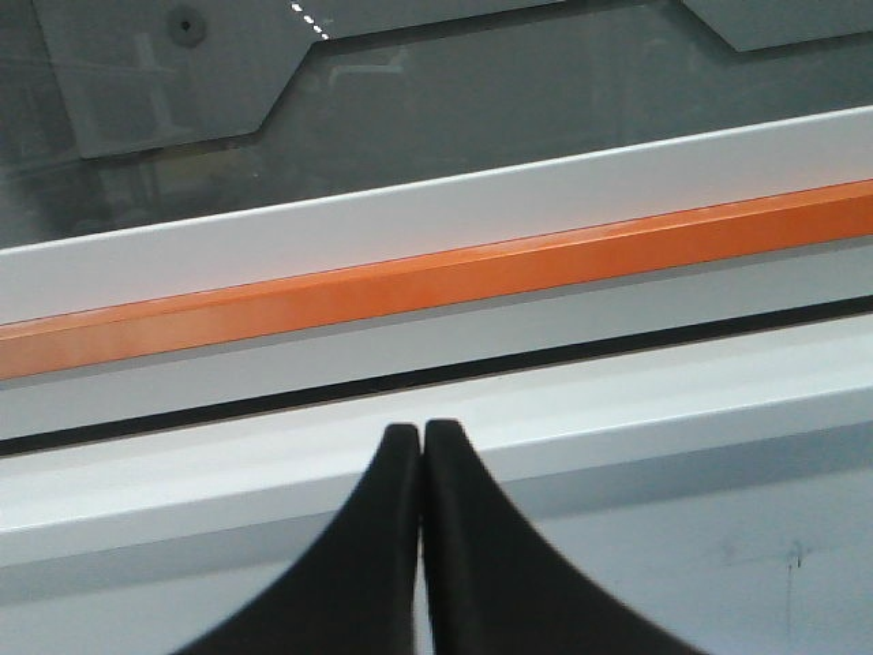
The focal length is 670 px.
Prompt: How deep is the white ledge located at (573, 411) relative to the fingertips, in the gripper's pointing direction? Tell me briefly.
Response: 173mm along the approach axis.

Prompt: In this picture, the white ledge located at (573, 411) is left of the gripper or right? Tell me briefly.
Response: right

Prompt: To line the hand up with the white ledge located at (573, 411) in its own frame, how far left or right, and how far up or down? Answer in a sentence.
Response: Shift 75mm right and 95mm down.

